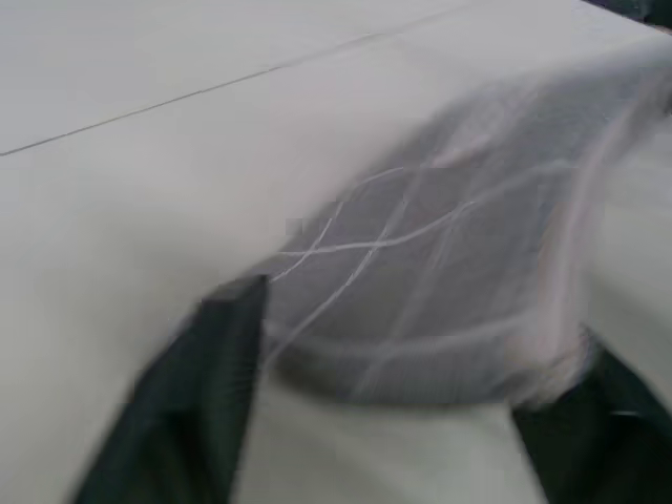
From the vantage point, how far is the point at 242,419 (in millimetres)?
80

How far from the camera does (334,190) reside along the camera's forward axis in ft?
0.593

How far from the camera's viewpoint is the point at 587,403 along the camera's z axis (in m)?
0.068

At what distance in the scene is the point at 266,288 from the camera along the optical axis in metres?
0.094

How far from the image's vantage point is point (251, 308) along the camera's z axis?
83mm

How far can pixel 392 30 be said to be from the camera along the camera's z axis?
1.122ft

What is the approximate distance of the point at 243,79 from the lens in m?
0.261

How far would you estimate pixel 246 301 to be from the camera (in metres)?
0.082
